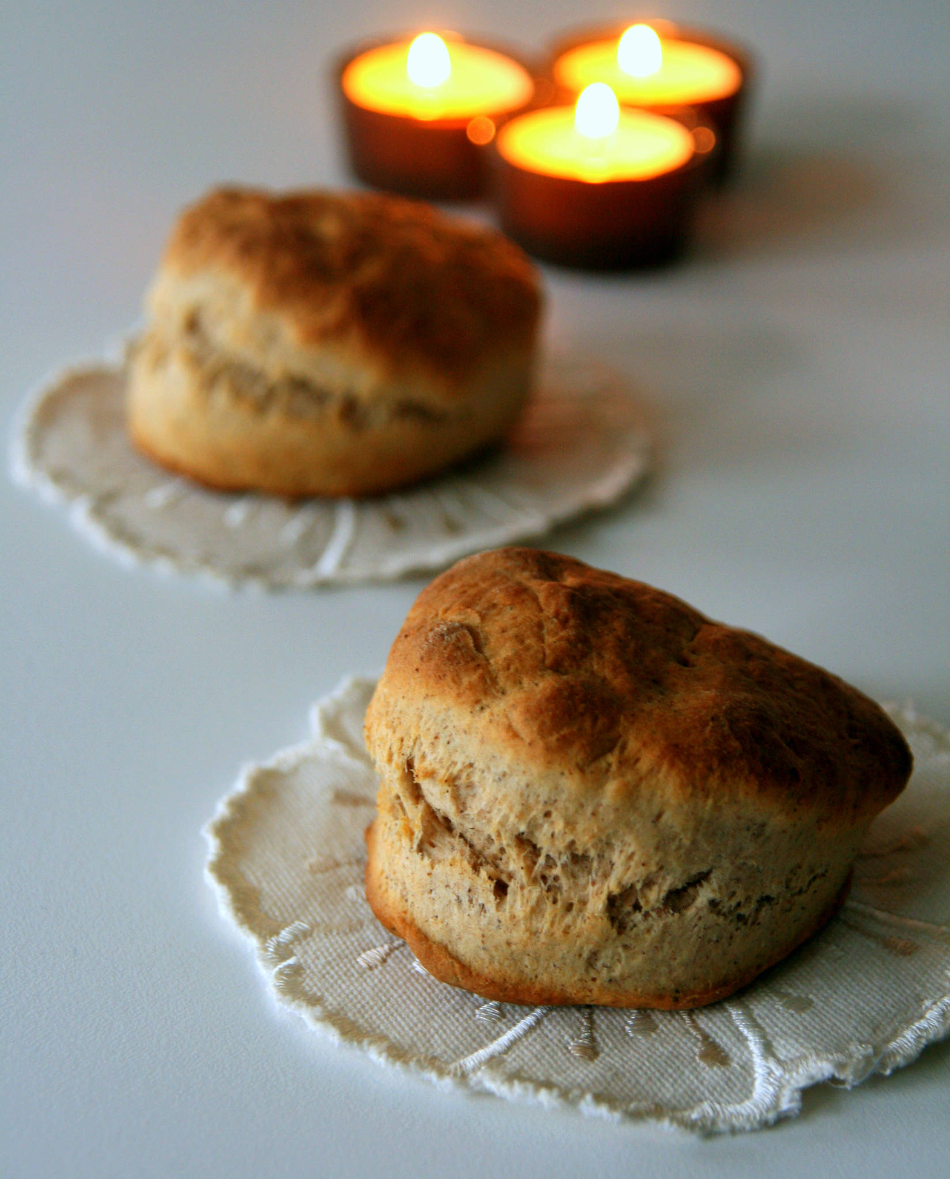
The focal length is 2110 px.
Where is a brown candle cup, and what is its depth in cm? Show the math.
Pixel: (598, 216)
Endpoints: (497, 211), (691, 221)
Size in pixels = sqrt((691 - 497)^2 + (221 - 211)^2) = 194 px
Real size ≈ 4.1 cm
Depth = focal length * real size / size in pixels = 2110 * 4.1 / 194 = 44.6 cm
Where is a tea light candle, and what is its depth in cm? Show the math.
Pixel: (596, 182)
Endpoints: (497, 167), (693, 196)
Size in pixels = sqrt((693 - 497)^2 + (196 - 167)^2) = 198 px
Real size ≈ 4.2 cm
Depth = focal length * real size / size in pixels = 2110 * 4.2 / 198 = 44.8 cm
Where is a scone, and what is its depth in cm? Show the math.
Pixel: (612, 789)
Endpoints: (371, 746), (862, 836)
Size in pixels = sqrt((862 - 371)^2 + (836 - 746)^2) = 499 px
Real size ≈ 6.4 cm
Depth = focal length * real size / size in pixels = 2110 * 6.4 / 499 = 27.1 cm
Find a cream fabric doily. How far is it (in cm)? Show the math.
Pixel: (334, 534)
Endpoints: (22, 482), (641, 478)
Size in pixels = sqrt((641 - 22)^2 + (482 - 478)^2) = 619 px
Real size ≈ 10.8 cm
Depth = focal length * real size / size in pixels = 2110 * 10.8 / 619 = 36.8 cm
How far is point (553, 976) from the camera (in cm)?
27.2
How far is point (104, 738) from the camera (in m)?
0.317
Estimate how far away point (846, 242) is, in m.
0.476
